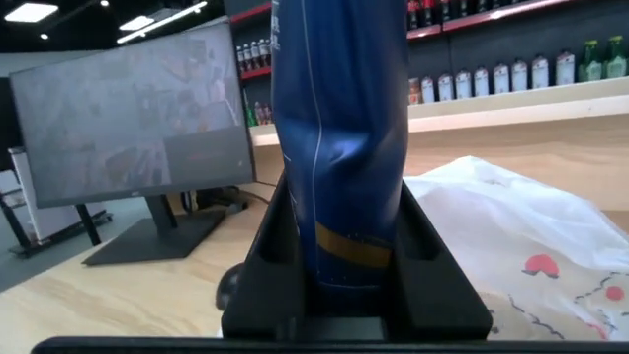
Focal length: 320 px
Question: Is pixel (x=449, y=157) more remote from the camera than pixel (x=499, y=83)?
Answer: no

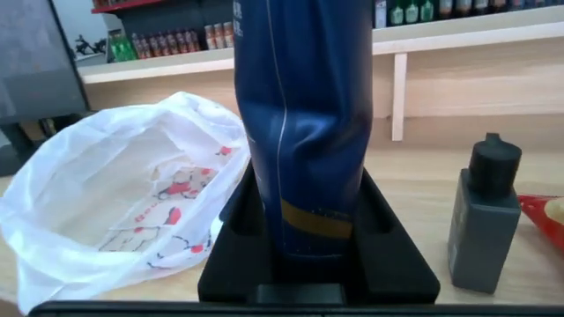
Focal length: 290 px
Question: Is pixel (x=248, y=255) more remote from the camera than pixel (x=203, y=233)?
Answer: no

